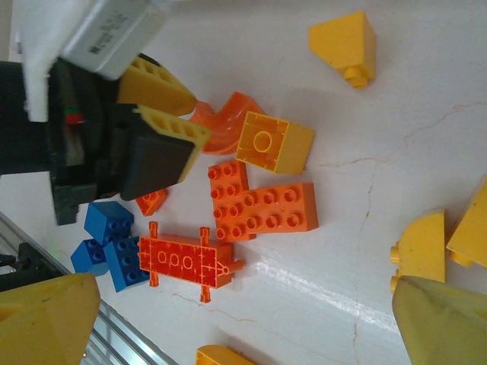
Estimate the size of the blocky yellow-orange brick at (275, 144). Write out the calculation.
Physical size ≈ 4.7 cm
Opposite edges: (241, 134), (307, 154)
Apparent size = √((307 − 241)² + (154 − 134)²) = 69 px
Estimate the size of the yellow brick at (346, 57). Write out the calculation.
Physical size ≈ 4.0 cm
Opposite edges: (335, 19), (356, 87)
Apparent size = √((356 − 335)² + (87 − 19)²) = 71 px
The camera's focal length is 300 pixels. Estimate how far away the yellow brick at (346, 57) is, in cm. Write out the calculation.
Distance from the camera = focal length × physical size ÷ apparent size = 300 × 4.0 ÷ 71 = 16.9 cm
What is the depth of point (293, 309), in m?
0.216
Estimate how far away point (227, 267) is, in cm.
22.5
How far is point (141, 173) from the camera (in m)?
0.167
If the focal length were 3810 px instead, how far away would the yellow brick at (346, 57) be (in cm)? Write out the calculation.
Distance from the camera = focal length × physical size ÷ apparent size = 3810 × 4.0 ÷ 71 = 214.6 cm
